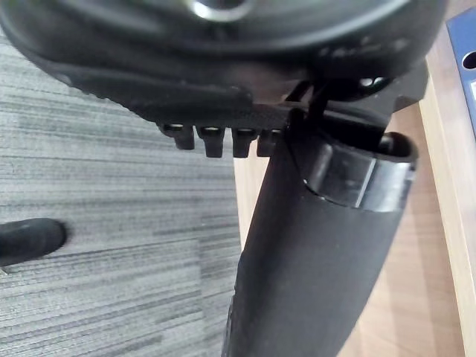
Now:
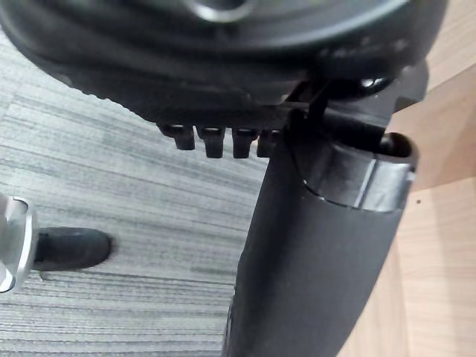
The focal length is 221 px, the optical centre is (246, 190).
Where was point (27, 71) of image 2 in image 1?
out of view
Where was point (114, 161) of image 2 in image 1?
[40, 145]
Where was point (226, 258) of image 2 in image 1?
[185, 218]
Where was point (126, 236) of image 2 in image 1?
[78, 217]
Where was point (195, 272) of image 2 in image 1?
[157, 236]
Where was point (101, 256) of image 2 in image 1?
[59, 241]
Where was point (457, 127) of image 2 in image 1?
hidden
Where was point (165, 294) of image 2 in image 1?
[134, 260]
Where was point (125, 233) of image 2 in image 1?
[76, 215]
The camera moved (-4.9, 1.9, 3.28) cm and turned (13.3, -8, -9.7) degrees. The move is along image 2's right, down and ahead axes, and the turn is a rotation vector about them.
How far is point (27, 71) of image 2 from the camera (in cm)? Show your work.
In image 1: out of view, so can't triangulate
Estimated depth ≈ 42.9 cm
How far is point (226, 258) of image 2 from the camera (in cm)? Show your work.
In image 1: (185, 218)
Lens distortion: small
With the camera's turn undone = (185, 218) rotated by (-13.3, 8, 9.7) degrees = (207, 262)
Disparity in x = 207 − 226 = -19 px
Pixels from centre = 207 − 246 = -39 px
Depth = (focal length × move right − pixels from centre × move ahead) ÷ disparity = (221 × (-4.9) − (-39) × 3.28) ÷ (-19) = (-1082.9 − (-127.92)) ÷ (-19) = -954.98 ÷ (-19) = 50.3 cm
